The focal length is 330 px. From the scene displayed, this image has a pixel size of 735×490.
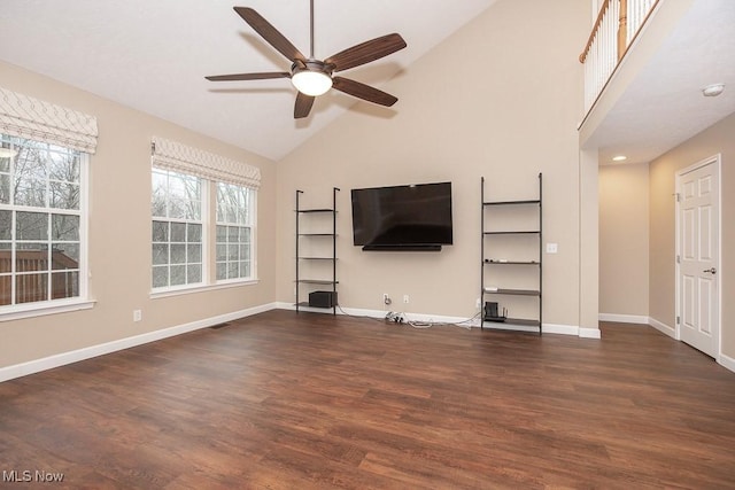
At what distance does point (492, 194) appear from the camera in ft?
15.4

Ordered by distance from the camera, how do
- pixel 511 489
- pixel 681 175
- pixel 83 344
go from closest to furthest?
pixel 511 489 < pixel 83 344 < pixel 681 175

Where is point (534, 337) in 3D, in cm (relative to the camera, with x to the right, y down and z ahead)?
(210, 117, 418)

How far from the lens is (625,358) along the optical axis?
3424 millimetres

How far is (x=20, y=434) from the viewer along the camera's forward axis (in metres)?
2.00

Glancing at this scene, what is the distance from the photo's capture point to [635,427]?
2.11 metres

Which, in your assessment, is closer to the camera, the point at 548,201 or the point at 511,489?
the point at 511,489

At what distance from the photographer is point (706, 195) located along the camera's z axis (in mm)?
3541

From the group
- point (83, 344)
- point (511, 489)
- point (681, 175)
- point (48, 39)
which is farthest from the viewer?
point (681, 175)

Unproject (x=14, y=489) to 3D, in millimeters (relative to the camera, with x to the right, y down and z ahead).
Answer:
(-1657, 1148, 1562)

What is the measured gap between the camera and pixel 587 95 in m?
4.00

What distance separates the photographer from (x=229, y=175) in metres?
4.98

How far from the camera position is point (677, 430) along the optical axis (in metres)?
2.07

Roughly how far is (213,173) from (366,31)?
279cm

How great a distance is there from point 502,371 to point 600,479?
143 cm

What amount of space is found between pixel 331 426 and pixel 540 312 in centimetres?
335

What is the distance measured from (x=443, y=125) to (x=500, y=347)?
3190 millimetres

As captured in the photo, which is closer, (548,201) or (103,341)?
(103,341)

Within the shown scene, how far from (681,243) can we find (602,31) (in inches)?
105

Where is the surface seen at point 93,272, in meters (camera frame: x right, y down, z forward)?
(-2.81, 0.28, 3.42)

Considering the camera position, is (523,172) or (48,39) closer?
(48,39)

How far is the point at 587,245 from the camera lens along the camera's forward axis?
425cm

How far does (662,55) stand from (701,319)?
3.07m
